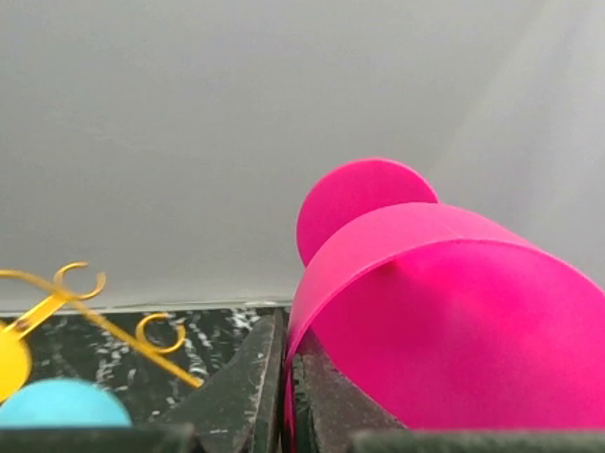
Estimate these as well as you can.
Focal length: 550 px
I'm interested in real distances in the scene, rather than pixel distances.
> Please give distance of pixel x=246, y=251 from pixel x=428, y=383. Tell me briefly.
32.3 inches or so.
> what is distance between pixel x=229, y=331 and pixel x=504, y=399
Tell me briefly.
About 32.4 inches.
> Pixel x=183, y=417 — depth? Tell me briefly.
Approximately 3.1 inches.
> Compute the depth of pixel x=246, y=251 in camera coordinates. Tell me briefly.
Somewhere near 38.6 inches.
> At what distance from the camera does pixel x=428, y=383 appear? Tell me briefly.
6.8 inches, roughly.
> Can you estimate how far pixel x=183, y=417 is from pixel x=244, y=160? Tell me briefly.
It's about 31.1 inches.
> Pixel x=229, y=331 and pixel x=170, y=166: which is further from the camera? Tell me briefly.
Pixel x=229, y=331 sits farther back.
